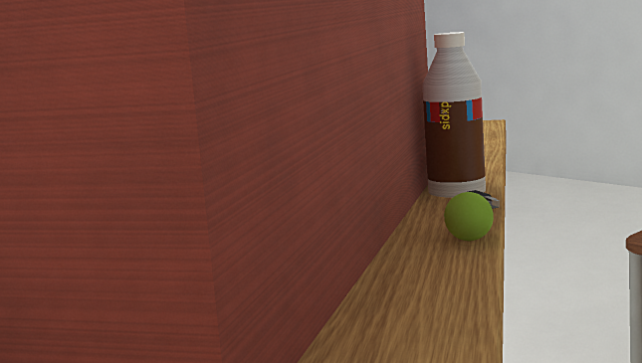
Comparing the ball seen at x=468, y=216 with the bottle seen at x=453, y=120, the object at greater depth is the bottle.
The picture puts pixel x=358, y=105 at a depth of 25.4 inches.
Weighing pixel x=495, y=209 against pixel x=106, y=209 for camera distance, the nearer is pixel x=106, y=209.
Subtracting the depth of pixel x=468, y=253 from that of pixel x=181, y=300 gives -11.2 inches.
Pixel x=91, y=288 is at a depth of 16.0 inches.
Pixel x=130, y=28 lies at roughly 14.6 inches from the camera.
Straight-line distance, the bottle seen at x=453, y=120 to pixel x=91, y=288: 20.1 inches.
